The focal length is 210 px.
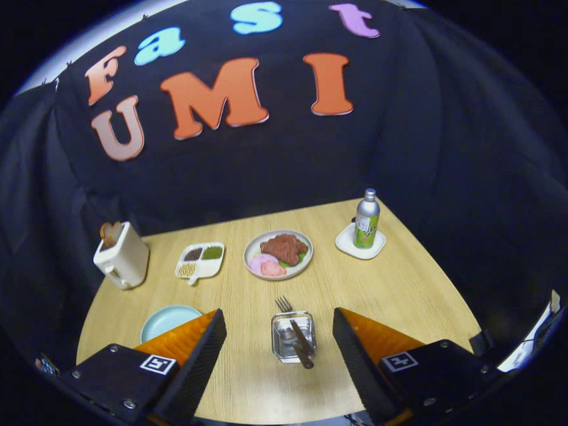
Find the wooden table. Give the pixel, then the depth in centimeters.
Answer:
(416,291), 40.4 centimeters

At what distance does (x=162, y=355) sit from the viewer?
67 mm

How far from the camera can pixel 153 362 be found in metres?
0.054

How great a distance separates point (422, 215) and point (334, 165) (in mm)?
566

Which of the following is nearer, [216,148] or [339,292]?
[339,292]

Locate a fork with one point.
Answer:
[291,322]

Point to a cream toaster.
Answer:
(121, 262)

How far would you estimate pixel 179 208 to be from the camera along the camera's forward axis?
2.849ft

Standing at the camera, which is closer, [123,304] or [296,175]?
[123,304]

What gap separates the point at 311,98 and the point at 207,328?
2.611 feet

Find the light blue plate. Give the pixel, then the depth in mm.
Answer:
(166, 322), 411 mm

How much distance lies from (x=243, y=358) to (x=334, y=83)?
0.967 m

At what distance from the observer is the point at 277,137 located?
73.9cm

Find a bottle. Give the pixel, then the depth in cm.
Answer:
(367,219), 50.9 cm

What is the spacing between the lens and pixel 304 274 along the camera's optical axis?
0.532 metres

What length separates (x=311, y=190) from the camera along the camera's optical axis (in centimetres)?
87.8

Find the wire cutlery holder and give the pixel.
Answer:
(283,349)

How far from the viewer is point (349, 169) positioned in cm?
83.6

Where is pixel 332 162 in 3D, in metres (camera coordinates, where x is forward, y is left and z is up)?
(0.812, -0.193, 0.234)

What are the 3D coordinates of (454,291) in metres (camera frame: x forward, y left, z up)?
(0.365, -0.426, -0.210)

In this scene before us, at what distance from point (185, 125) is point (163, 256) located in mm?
567

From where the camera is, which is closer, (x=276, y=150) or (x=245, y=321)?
(x=245, y=321)

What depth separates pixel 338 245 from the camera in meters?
0.594
